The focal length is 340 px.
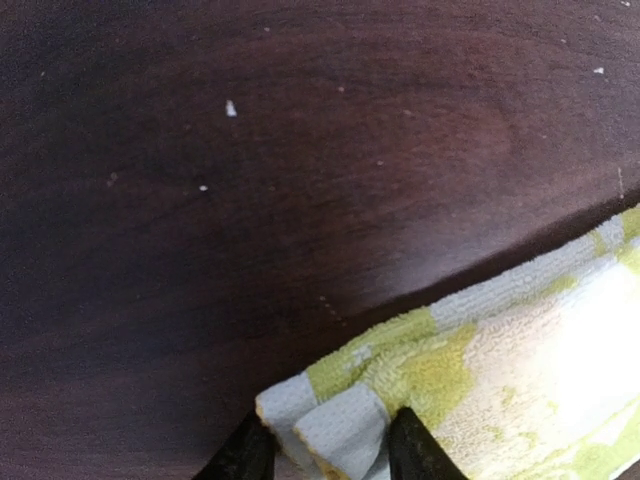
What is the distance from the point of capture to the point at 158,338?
0.291 feet

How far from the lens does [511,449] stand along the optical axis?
0.093m

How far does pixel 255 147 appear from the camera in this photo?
0.081m

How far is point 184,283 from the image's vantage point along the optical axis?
86 millimetres

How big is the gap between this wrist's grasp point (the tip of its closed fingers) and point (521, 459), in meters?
0.075

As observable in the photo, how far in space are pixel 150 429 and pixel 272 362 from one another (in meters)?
0.055

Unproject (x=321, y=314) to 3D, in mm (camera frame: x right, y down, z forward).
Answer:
(-2, 17, 89)

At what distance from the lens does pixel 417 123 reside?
0.267 ft

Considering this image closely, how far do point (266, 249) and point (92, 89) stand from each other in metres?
0.072

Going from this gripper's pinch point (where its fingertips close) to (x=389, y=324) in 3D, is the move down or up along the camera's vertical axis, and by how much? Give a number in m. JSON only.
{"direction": "up", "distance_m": 0.033}

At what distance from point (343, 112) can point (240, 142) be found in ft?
0.089

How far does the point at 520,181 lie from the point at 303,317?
73mm

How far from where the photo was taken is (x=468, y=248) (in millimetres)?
88

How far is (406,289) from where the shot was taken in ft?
0.293

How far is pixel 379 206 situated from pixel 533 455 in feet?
0.362

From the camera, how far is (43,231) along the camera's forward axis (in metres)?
0.081

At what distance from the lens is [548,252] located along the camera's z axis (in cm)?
8.9

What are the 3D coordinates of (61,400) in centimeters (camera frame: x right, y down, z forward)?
(-10.2, 5.8, 9.2)

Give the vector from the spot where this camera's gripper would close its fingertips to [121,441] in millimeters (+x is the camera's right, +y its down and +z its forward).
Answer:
(-79, 19, 3)

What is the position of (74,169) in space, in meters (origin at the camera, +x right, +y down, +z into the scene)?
(-0.075, -0.024, 0.079)

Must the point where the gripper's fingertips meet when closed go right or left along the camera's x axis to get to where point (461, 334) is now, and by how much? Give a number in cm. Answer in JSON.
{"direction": "right", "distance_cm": 3.4}

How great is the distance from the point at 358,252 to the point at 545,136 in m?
0.067
